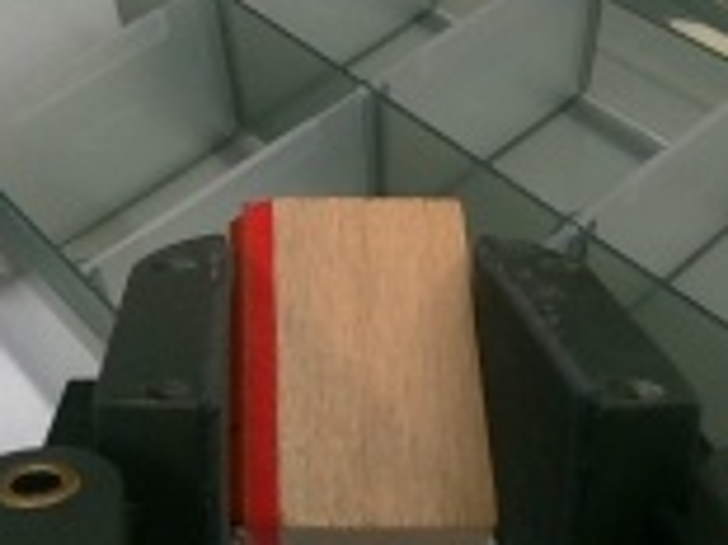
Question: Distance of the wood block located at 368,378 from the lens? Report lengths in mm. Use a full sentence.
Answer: The wood block located at 368,378 is at a depth of 97 mm.

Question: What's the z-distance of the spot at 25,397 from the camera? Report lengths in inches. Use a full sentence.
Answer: The range from the camera to the spot at 25,397 is 7.8 in.

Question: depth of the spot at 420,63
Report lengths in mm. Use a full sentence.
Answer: The estimated depth of the spot at 420,63 from the camera is 195 mm.

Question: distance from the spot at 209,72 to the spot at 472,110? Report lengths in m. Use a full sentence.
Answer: As the crow flies, the spot at 209,72 to the spot at 472,110 is 0.057 m.

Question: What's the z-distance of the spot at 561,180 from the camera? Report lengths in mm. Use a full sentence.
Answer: The spot at 561,180 appears at a camera distance of 229 mm.

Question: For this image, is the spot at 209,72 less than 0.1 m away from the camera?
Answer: no

